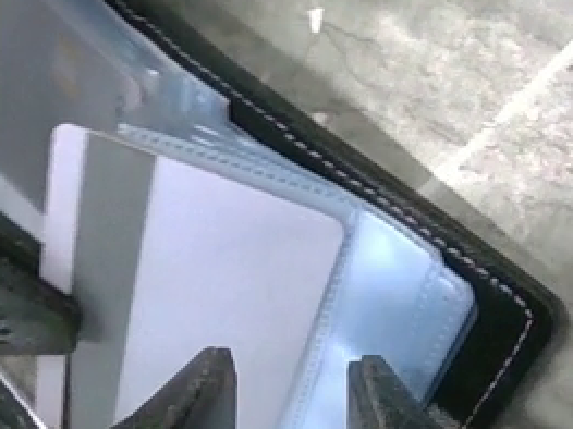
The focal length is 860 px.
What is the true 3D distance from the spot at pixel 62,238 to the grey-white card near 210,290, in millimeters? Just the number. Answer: 31
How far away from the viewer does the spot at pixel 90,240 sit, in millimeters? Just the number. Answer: 168
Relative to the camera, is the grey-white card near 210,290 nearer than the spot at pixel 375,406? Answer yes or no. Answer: No.
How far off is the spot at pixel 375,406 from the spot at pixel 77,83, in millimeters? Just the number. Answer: 110
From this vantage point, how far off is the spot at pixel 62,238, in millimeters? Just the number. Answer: 170
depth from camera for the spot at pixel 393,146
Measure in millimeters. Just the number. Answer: 151
